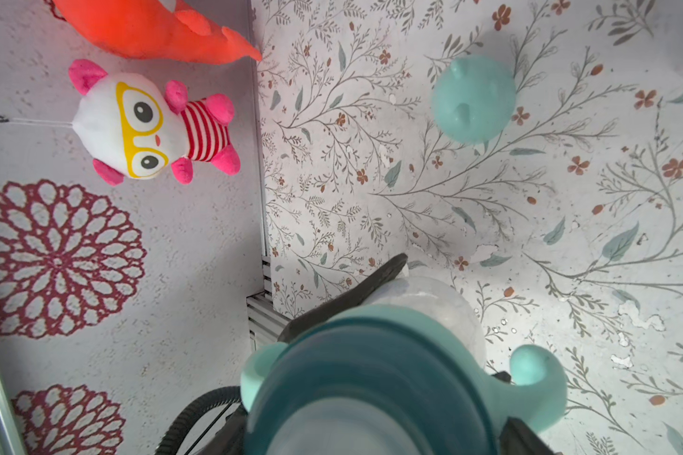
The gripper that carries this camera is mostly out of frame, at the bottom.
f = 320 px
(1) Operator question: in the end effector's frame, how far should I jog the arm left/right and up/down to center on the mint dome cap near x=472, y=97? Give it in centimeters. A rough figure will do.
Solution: Shift 8 centimeters right and 8 centimeters up.
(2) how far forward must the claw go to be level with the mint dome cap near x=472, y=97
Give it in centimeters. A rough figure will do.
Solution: I'd say 22 centimeters.
